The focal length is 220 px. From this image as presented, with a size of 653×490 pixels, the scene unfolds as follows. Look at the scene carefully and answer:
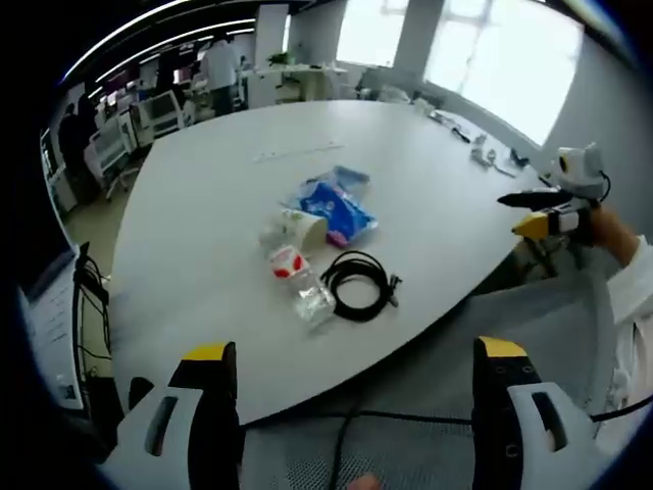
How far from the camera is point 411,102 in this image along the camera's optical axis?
1798 millimetres

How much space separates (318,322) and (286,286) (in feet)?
0.265

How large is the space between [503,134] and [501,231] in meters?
1.990

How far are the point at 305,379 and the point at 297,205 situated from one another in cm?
31.0

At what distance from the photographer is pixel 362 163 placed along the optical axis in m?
0.595

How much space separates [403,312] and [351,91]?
2.950 metres

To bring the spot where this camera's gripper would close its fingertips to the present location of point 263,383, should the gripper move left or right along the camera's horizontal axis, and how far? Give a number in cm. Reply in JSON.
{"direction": "left", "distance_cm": 11.1}

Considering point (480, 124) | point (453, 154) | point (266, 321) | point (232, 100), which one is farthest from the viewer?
point (232, 100)

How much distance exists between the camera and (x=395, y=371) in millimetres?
281

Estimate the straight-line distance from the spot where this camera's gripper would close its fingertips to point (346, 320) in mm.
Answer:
197

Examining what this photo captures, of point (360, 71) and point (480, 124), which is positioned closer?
point (480, 124)

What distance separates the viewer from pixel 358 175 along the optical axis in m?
0.505

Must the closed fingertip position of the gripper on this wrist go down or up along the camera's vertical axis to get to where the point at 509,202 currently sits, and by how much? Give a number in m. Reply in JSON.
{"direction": "up", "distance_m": 0.133}

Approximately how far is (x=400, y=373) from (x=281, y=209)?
0.330m

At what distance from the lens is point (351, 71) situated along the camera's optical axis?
8.898ft

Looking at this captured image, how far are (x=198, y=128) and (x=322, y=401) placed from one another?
1.109 meters

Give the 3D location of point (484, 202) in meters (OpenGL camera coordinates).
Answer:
(0.446, 0.161, -0.595)

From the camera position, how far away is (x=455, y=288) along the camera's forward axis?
1.237 ft

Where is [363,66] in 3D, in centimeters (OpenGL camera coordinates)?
(26.3, 308.0, -262.0)

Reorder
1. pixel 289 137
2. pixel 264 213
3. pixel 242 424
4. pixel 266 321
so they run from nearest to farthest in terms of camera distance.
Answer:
pixel 242 424
pixel 266 321
pixel 264 213
pixel 289 137

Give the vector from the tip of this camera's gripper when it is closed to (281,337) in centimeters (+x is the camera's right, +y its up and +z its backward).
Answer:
(-9.3, -7.2, -15.8)

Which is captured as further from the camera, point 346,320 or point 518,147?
point 518,147

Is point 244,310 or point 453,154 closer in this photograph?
point 244,310

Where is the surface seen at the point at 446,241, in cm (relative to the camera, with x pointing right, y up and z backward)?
(22.1, 2.4, -45.1)

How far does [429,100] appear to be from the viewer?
193.9 cm

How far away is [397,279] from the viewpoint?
35.5cm

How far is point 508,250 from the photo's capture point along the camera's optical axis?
1.558 ft
